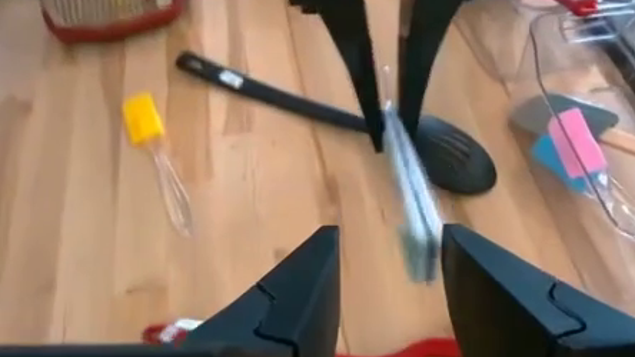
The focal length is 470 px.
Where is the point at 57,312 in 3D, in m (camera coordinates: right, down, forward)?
(-0.203, 0.105, 0.383)

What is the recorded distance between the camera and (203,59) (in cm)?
51.0

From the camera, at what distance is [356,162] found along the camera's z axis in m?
0.442

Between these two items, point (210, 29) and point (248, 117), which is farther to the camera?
point (210, 29)

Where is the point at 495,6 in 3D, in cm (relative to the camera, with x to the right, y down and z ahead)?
(21.9, -21.2, 54.9)

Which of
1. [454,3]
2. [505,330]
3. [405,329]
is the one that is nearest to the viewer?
[505,330]

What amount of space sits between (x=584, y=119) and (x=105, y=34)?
1.641ft

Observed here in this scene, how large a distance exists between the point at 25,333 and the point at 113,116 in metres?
0.212

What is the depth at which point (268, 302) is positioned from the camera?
7.0 centimetres

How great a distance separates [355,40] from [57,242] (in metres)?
0.345

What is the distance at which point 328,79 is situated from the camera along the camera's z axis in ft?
1.633

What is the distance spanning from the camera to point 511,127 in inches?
17.93

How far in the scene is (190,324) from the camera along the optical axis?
0.360m

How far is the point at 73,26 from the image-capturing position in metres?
0.518

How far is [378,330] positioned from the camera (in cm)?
36.3

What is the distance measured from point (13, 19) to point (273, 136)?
0.358 m

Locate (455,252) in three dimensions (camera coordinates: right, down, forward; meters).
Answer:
(0.029, 0.015, 0.095)

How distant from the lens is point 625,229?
0.393 metres

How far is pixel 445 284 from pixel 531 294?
34mm

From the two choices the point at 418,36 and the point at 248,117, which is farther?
the point at 248,117

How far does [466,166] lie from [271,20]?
0.292 meters

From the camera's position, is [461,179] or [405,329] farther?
[461,179]

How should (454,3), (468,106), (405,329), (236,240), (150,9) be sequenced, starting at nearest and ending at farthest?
(454,3) → (405,329) → (236,240) → (468,106) → (150,9)
